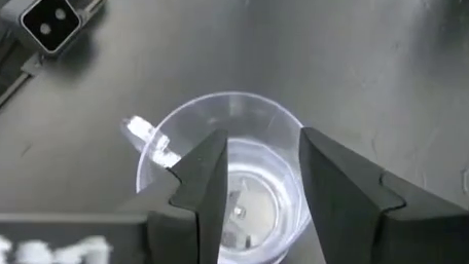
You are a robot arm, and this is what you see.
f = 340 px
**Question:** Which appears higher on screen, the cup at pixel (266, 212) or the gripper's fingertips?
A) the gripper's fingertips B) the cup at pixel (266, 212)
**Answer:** A

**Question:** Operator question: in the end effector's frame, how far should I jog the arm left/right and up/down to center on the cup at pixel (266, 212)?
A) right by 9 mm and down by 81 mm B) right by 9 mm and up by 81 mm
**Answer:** A

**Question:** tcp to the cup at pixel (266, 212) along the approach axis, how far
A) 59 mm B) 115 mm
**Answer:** A

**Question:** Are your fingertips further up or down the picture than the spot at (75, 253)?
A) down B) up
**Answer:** B

